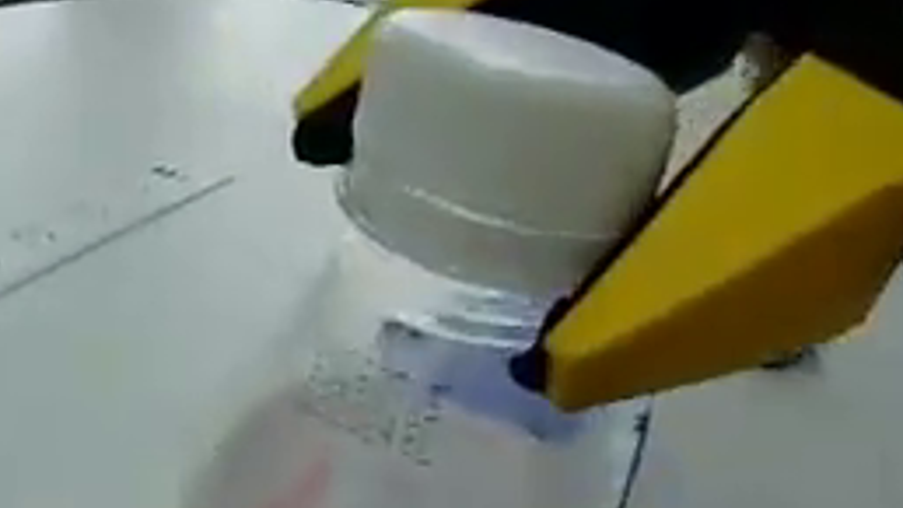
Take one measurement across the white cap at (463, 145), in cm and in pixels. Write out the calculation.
Actual span ≈ 2.9 cm
Endpoints: (356, 117), (647, 194)
Span in pixels = √((647 - 356)² + (194 - 117)²) = 301 px
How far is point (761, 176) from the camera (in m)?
0.063
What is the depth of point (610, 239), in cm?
6.8
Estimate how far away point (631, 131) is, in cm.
6.5
